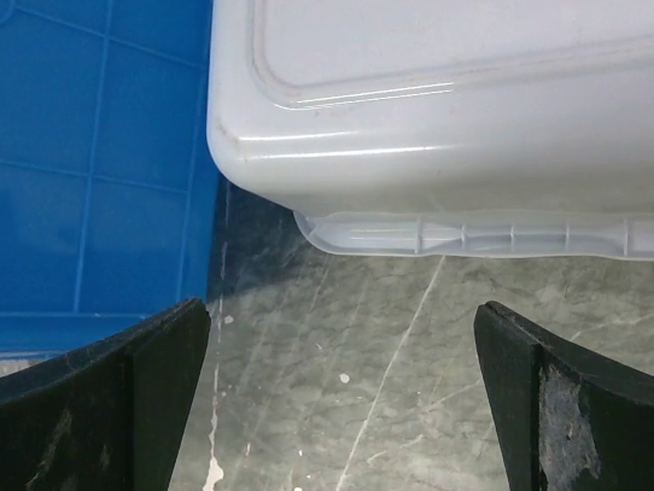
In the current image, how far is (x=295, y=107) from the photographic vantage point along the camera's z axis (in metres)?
0.20

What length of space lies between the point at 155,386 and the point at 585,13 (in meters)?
0.17

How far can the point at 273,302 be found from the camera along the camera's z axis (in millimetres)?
373

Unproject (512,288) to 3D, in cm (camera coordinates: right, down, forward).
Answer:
(11.5, 2.7, 28.8)

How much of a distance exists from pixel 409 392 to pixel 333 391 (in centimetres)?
5.8

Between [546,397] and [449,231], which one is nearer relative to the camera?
[546,397]

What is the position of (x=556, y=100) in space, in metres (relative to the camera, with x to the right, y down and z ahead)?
(0.075, -0.047, 0.149)

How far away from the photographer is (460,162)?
6.77 inches

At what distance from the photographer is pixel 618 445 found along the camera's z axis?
69 mm

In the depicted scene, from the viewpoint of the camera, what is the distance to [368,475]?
32.5cm

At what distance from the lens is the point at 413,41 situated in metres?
0.17

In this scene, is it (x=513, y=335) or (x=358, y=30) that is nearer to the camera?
(x=513, y=335)

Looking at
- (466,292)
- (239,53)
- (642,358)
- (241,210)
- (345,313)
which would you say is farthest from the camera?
(241,210)

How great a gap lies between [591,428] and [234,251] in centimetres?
34.1

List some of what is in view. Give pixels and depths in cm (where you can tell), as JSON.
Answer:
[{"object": "upside-down white bin", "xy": [471, 87], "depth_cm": 16.3}, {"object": "blue container", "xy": [85, 147]}]

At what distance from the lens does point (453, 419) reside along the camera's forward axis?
30.0cm

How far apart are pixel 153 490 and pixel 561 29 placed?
6.94 inches

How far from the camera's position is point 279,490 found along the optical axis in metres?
0.36
